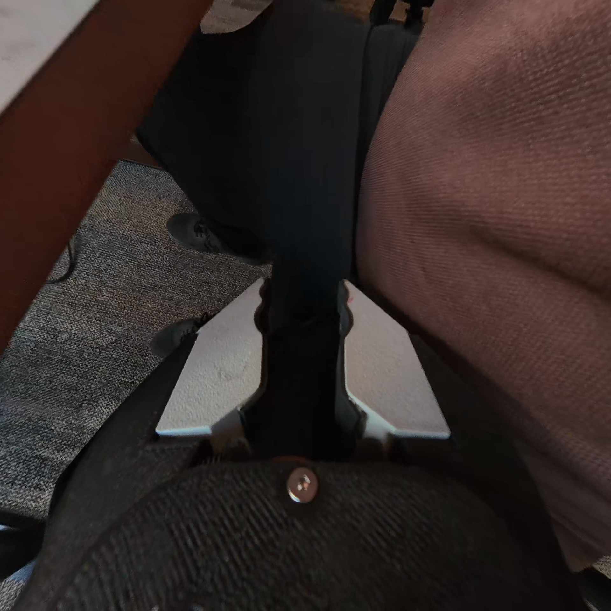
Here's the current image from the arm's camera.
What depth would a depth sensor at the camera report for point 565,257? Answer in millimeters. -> That's 69 mm.
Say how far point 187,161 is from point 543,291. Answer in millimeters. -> Straight line: 272 mm.
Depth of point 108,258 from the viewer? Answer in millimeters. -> 760 mm from the camera.
